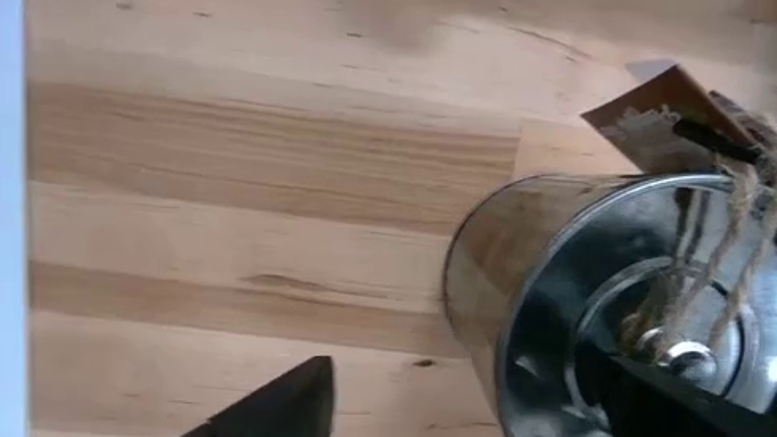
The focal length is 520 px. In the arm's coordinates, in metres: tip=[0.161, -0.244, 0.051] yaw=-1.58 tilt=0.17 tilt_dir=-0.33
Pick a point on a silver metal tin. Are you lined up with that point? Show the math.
Silver metal tin: pixel (577, 288)
Going straight down, the gripper lands at: (457, 310)
Error right in the image ≈ 0.017 m
Error up in the image ≈ 0.019 m
Image right, in the arm's axes = (cos(yaw), sin(yaw)) = (cos(-1.58), sin(-1.58)) = (-0.009, -1.000)
Image up, in the arm's axes = (-sin(yaw), cos(yaw)) = (1.000, -0.009)
Move = error right × image right + error up × image up = 0.017 × (-0.009, -1.000) + 0.019 × (1.000, -0.009) = (0.019, -0.017) m
New position = tip + move = (0.161, -0.244) + (0.019, -0.017) = (0.180, -0.261) m
Length of the move = √(0.019² + (-0.017)²) = 0.025 m
Lined up (within 0.02 m)? 0.025 ≥ 0.02, so no
